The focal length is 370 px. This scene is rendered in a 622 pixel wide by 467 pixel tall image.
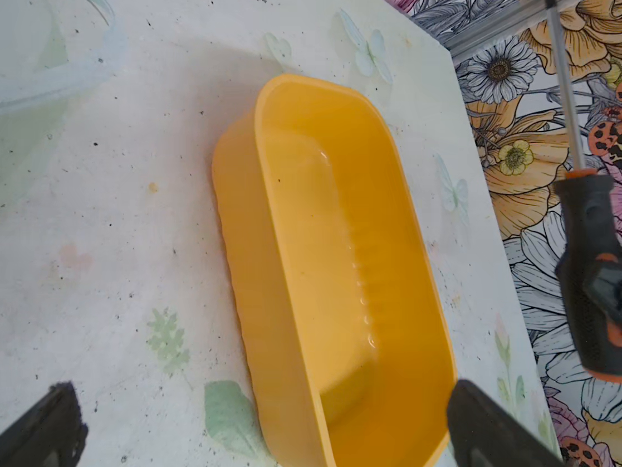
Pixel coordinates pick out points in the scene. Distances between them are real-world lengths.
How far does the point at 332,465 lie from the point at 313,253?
0.501ft

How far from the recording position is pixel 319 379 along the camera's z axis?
0.300m

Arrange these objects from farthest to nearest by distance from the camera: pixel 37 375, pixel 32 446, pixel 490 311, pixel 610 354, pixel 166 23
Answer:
pixel 490 311 → pixel 166 23 → pixel 610 354 → pixel 37 375 → pixel 32 446

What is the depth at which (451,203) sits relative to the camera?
1.912ft

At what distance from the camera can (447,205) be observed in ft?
1.878

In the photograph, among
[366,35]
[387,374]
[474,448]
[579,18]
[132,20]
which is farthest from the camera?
[579,18]

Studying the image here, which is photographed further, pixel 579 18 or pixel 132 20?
pixel 579 18

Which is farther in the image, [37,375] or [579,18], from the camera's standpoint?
[579,18]

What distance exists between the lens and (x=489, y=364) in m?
0.543

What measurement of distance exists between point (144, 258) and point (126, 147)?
0.065 metres

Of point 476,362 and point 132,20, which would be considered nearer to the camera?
point 132,20

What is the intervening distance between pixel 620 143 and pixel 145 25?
2.469 ft

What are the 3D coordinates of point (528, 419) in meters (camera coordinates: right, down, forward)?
(0.301, 0.240, 0.598)

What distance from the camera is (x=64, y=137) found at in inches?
7.46

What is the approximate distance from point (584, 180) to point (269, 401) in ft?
0.681

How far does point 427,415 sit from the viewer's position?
11.65 inches

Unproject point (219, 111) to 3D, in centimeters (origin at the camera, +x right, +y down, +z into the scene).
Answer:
(-7.2, -9.0, 27.7)

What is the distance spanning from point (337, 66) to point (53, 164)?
333 mm

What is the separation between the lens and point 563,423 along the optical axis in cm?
73.3

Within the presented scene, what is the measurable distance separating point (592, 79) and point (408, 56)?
0.345 meters

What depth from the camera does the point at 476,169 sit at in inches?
27.65

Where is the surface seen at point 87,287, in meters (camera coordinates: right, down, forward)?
(-0.117, 0.026, 0.187)

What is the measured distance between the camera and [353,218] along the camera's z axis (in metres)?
0.361
